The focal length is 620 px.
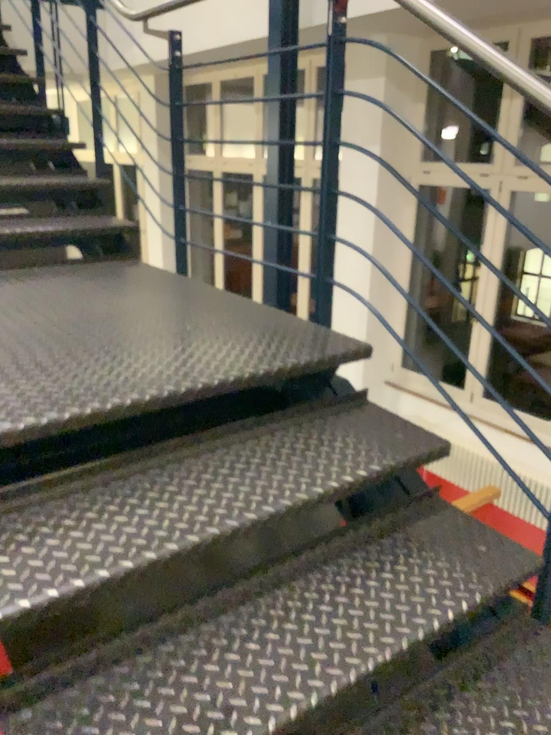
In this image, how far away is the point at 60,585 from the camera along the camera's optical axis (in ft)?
3.39

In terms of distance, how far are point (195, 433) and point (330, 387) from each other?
42 cm

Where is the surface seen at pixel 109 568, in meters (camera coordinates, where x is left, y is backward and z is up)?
(0.29, -1.09, -0.37)

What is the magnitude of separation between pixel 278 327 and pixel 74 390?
69 centimetres

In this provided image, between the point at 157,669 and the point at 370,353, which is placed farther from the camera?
the point at 370,353

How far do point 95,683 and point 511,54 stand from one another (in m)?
4.62

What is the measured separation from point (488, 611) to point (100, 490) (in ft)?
3.10

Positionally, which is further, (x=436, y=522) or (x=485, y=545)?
(x=436, y=522)

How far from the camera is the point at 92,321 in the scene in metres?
1.92

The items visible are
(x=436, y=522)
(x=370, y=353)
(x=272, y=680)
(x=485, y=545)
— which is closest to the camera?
(x=272, y=680)

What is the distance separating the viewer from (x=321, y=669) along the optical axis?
1081mm

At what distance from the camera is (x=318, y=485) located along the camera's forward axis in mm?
1384

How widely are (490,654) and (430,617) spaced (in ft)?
0.79

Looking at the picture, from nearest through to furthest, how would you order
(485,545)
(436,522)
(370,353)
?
(485,545)
(436,522)
(370,353)

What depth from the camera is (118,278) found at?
2529mm

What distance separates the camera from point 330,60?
180 centimetres

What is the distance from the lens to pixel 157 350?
165cm

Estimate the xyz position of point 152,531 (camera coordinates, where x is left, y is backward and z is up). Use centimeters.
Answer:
(23, -116, -32)

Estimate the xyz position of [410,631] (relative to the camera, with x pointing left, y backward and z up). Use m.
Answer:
(-0.26, -1.19, -0.52)

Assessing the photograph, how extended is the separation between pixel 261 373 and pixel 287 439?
183 millimetres

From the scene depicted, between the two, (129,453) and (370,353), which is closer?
(129,453)

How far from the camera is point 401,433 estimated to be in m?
1.61

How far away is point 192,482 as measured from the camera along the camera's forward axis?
4.44 ft
